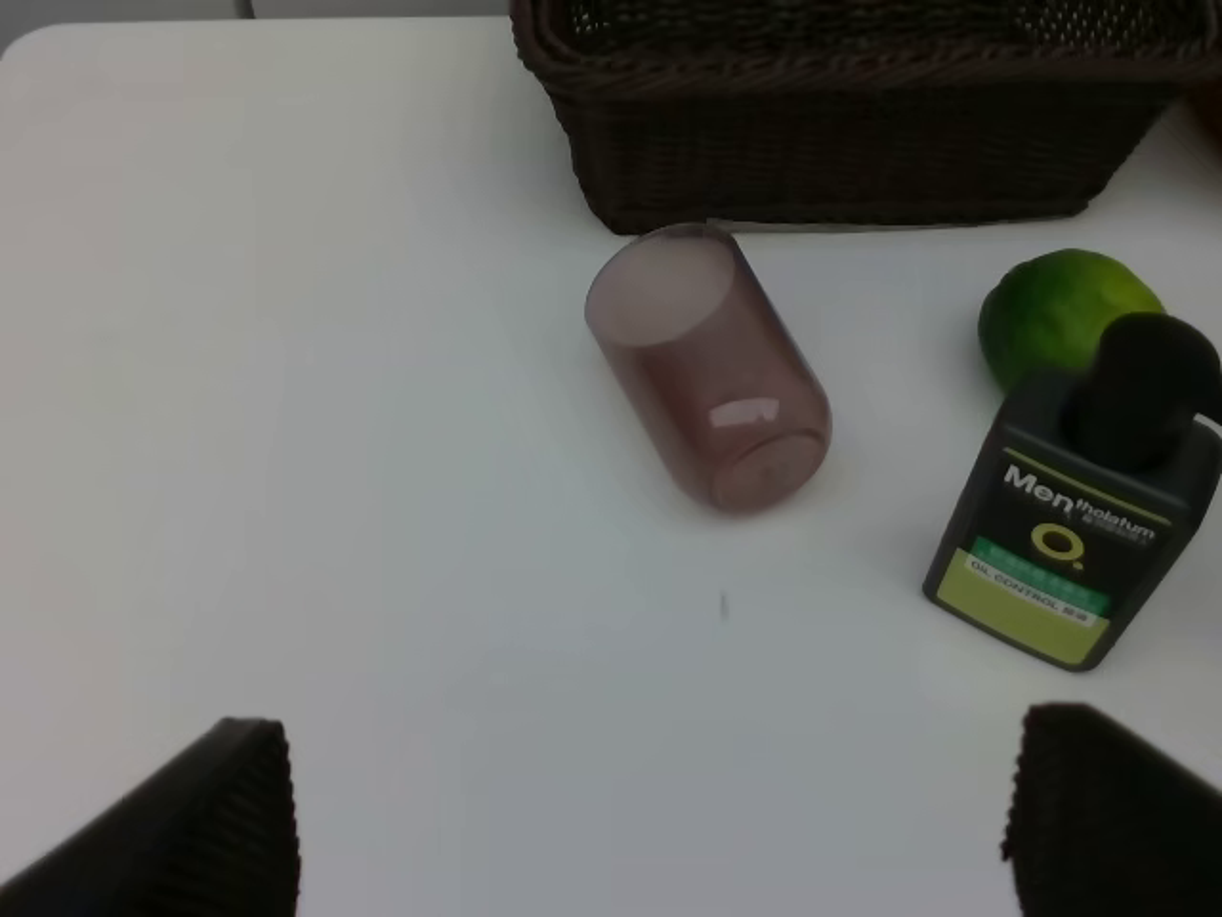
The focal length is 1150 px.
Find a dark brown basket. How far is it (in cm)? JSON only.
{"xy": [839, 134], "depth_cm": 48.0}
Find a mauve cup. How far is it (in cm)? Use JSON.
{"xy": [709, 373], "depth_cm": 40.8}
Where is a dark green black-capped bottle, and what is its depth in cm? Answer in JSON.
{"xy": [1079, 526], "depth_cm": 34.3}
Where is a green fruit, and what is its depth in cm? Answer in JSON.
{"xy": [1064, 312], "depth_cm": 44.0}
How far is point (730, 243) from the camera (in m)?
0.441
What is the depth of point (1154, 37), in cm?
50.3
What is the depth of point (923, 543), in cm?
43.8
